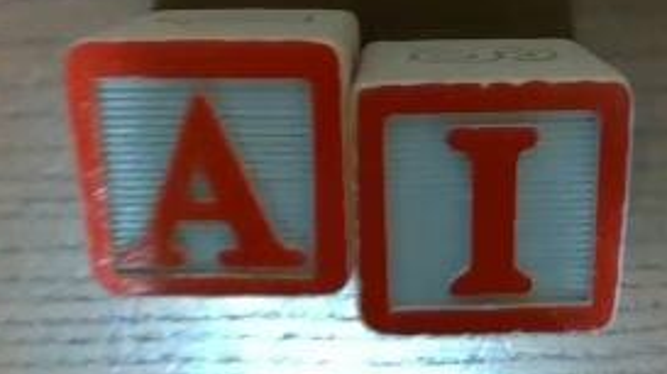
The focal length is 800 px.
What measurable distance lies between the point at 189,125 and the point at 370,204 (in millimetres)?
21

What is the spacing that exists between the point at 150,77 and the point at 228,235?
19 millimetres

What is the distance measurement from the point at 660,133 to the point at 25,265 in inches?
3.81

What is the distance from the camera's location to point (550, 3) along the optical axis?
4.20 inches

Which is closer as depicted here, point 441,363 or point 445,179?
point 445,179

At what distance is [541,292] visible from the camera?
91mm

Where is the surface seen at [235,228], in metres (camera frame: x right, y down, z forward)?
(-0.010, 0.005, 0.088)

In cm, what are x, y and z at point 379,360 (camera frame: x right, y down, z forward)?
(0.8, 2.7, 12.5)

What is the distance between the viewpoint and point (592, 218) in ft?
0.28

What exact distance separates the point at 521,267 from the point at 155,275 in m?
0.04

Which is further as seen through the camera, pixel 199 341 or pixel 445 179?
pixel 199 341

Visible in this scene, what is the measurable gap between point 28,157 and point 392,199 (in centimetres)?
6.0

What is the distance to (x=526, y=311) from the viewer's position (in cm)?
9.2

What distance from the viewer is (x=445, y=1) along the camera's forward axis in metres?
0.11

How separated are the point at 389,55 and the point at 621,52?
3.4 centimetres

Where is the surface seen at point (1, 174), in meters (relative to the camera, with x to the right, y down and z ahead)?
(-0.049, -0.002, 0.121)

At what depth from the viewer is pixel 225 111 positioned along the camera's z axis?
0.08 meters

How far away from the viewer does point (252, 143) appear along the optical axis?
8.5cm

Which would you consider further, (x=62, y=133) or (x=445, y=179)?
(x=62, y=133)

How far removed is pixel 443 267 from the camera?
0.296ft

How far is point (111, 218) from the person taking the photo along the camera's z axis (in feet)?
0.29
